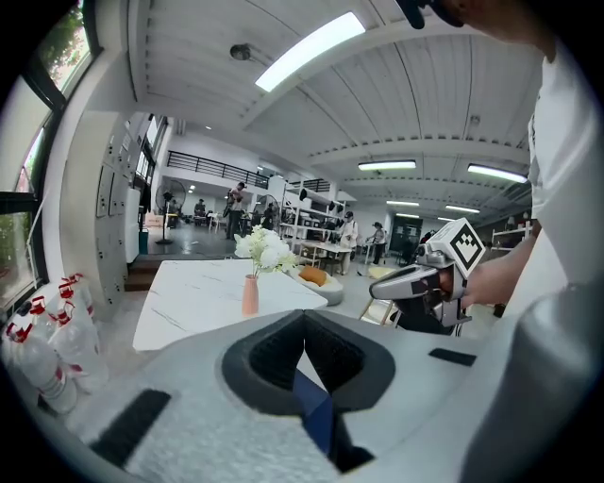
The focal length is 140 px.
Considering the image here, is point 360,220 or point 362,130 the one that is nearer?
point 362,130

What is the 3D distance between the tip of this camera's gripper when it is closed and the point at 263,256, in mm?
229

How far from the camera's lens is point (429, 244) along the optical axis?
0.646 ft

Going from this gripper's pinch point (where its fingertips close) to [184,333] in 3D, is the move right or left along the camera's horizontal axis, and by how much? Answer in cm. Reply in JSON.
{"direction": "left", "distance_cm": 32.2}

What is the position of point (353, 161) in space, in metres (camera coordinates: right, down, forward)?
(1.327, -1.973, 3.168)

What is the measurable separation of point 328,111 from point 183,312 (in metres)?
2.77

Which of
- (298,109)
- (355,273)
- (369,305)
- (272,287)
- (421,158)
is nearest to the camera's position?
(272,287)

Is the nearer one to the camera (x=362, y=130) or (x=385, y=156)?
(x=362, y=130)

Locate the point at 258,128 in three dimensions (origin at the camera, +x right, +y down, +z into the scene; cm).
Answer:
(-86.9, -231.6, 243.2)

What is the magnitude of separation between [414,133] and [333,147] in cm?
168.7

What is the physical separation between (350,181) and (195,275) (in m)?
4.71

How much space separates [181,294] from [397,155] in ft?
12.43

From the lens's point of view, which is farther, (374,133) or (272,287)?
(374,133)

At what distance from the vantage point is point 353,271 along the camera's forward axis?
376.1 cm

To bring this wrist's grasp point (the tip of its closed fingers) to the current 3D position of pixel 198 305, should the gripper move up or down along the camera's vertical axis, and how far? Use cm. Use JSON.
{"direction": "down", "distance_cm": 17.6}

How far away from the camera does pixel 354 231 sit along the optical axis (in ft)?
11.14

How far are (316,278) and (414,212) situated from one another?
4.70 metres

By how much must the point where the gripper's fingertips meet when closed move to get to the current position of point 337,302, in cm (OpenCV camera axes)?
(53.2, 84.7, 182.8)

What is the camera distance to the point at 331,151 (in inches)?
117.78

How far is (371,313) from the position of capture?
130.2 cm

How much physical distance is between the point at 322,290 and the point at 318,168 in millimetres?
3357

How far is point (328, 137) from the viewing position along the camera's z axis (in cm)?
247.7

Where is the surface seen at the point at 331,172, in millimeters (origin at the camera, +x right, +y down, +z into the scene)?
(965, -2103, 4062)

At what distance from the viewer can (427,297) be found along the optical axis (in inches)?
6.53

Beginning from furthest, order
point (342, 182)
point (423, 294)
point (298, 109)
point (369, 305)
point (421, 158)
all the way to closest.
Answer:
point (342, 182) → point (421, 158) → point (298, 109) → point (369, 305) → point (423, 294)

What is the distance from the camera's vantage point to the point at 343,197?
187.73 inches

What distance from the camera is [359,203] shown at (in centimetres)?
473.2
